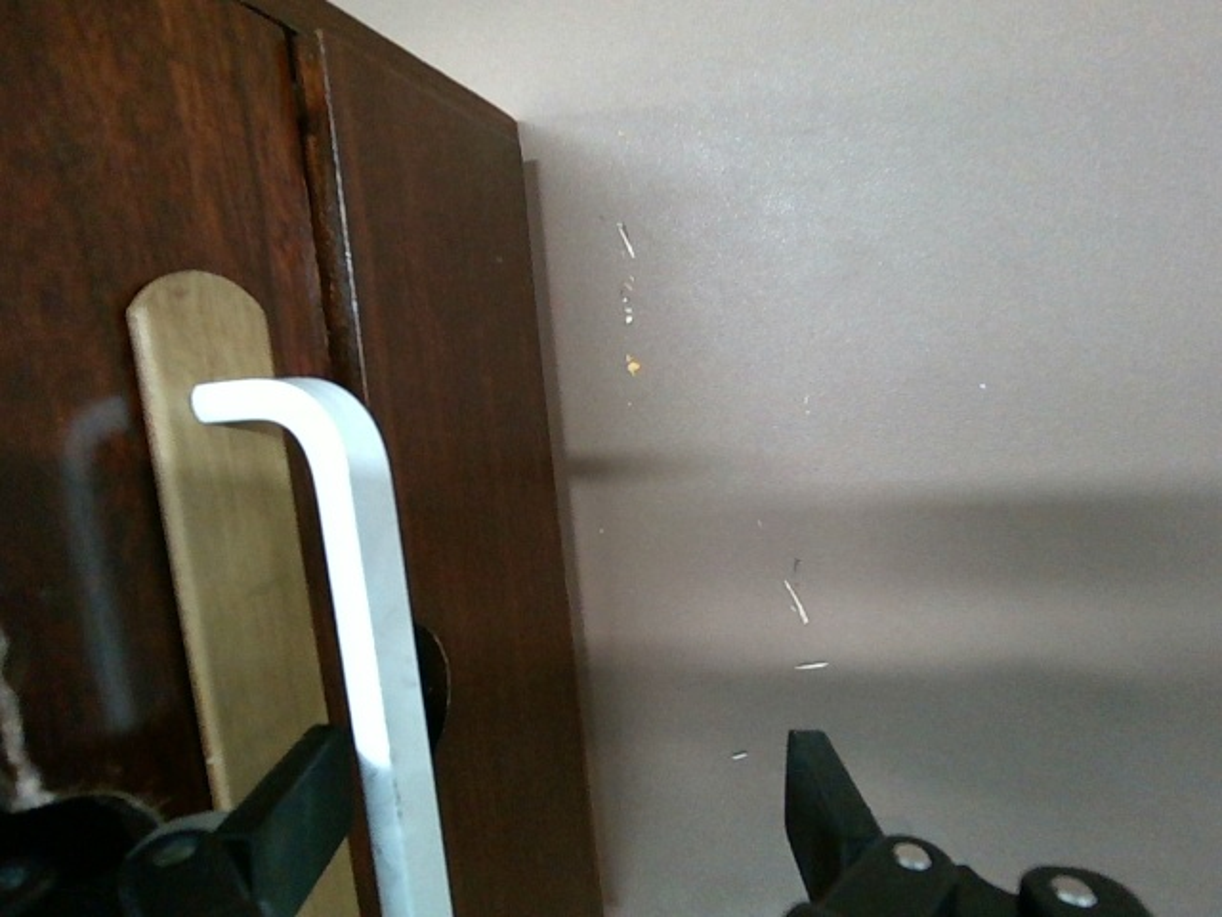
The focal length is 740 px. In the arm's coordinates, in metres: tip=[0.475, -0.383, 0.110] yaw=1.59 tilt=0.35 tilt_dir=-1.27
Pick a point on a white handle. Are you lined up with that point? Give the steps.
White handle: pixel (337, 434)
Where the gripper would land: (697, 576)
Error right in the image ≈ -0.027 m
Error up in the image ≈ 0.074 m
Image right, in the arm's axes = (cos(yaw), sin(yaw)) = (cos(1.59), sin(1.59)) = (-0.019, 1.000)
Image up, in the arm's axes = (-sin(yaw), cos(yaw)) = (-1.000, -0.019)
Move = error right × image right + error up × image up = -0.027 × (-0.019, 1.000) + 0.074 × (-1.000, -0.019) = (-0.073, -0.028) m
Target = tip + move = (0.475, -0.383) + (-0.073, -0.028) = (0.402, -0.411) m
Length of the move = √((-0.073)² + (-0.028)²) = 0.078 m
Lined up (within 0.02 m)? 0.078 ≥ 0.02, so no
